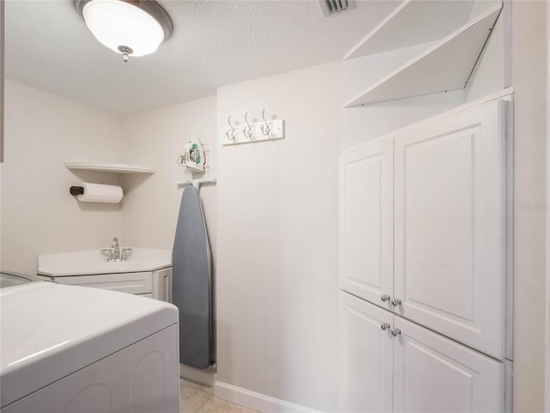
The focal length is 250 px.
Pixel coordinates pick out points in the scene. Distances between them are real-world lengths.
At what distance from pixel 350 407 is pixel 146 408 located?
110 cm

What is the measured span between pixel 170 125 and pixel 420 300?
7.55ft

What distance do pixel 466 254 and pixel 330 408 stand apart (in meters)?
1.37

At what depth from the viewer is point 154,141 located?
93.7 inches

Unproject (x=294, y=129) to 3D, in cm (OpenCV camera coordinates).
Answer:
(13, -52, 171)

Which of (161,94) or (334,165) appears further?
(161,94)

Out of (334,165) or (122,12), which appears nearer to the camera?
(122,12)

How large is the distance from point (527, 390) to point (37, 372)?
1.16 m

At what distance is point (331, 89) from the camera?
161 cm

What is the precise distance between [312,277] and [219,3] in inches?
61.2

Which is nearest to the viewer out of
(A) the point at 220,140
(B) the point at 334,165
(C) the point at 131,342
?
(C) the point at 131,342

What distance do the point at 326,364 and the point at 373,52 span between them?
6.24 feet

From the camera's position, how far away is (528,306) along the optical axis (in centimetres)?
68

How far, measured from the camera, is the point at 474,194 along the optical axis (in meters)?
0.81

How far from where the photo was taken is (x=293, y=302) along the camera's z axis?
5.55ft

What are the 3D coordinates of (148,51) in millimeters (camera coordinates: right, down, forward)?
(-651, -796, 1295)

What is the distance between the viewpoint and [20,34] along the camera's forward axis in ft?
4.43

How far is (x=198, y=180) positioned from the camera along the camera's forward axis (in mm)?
2076

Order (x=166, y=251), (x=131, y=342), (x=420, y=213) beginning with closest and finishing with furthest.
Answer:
(x=131, y=342) < (x=420, y=213) < (x=166, y=251)

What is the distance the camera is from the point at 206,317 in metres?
1.93

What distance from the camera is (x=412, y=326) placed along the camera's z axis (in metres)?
1.02

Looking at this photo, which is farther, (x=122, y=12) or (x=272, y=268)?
(x=272, y=268)

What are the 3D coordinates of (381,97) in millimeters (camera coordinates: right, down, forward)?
(588, -602, 1397)
